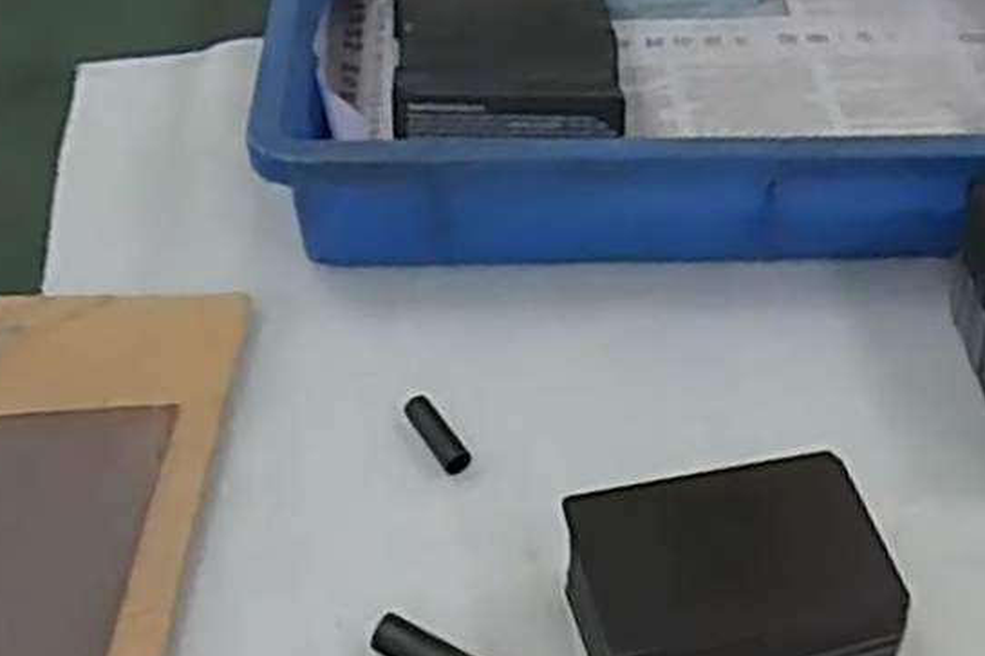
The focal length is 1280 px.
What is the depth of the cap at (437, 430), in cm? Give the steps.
Edges: (410, 397), (464, 471)
True size: about 3.0 cm
Apparent size = sqrt((464 - 410)^2 + (471 - 397)^2) = 92 px
Distance = focal length * true size / apparent size = 1280 * 3.0 / 92 = 41.7 cm
